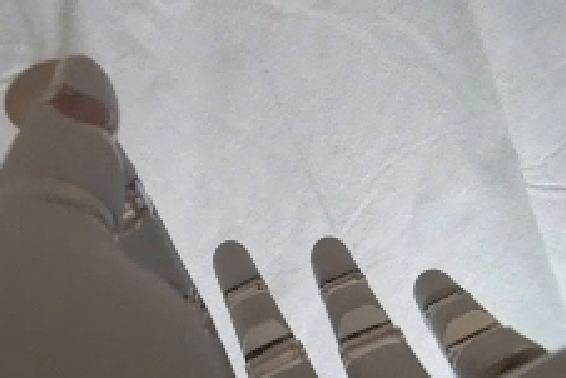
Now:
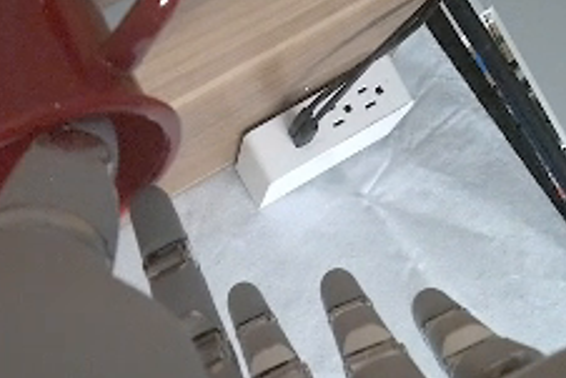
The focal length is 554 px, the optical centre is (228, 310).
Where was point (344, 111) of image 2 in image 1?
out of view
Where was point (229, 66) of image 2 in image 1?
out of view
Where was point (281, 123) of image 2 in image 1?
out of view
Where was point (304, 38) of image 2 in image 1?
out of view
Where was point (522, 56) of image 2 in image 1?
out of view
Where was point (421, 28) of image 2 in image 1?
out of view
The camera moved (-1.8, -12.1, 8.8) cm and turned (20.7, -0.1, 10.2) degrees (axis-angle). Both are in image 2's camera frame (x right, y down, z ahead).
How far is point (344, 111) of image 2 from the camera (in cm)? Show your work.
Match in image 1: out of view, so can't triangulate
Estimated depth: about 44.7 cm
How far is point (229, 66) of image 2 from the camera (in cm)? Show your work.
Match in image 1: out of view, so can't triangulate
Estimated depth: about 32.6 cm
